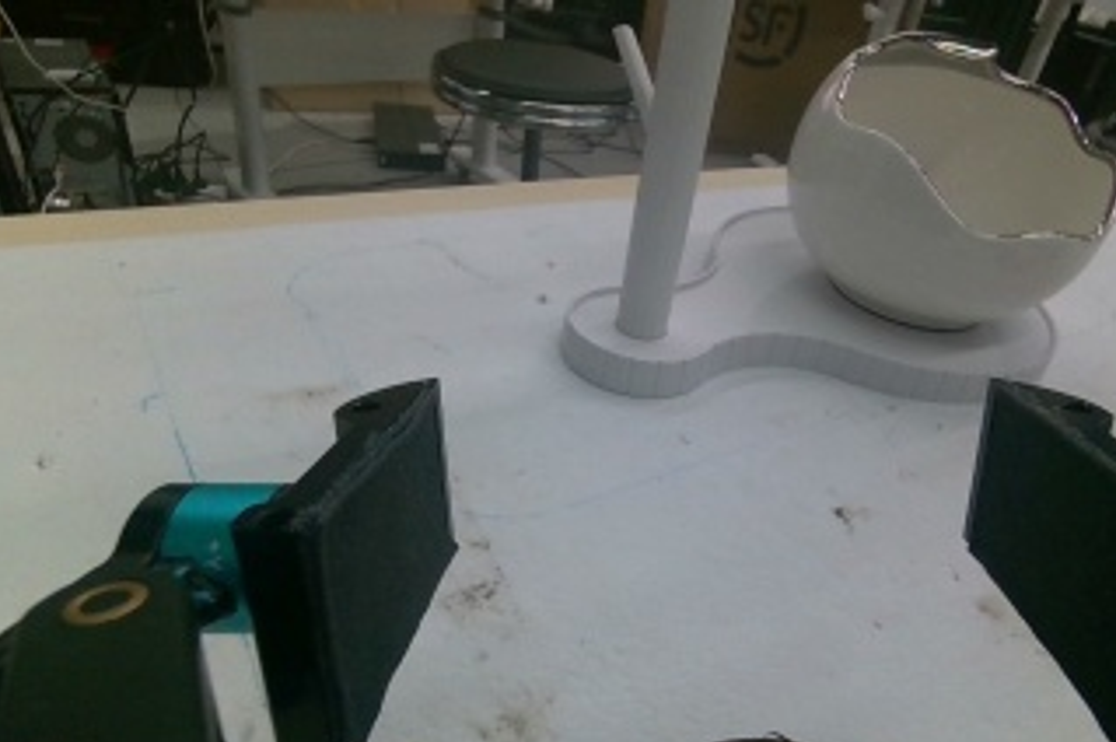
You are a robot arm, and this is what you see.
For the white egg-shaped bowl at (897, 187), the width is 5.0 inches.
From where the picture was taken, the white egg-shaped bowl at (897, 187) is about 11.2 inches away.
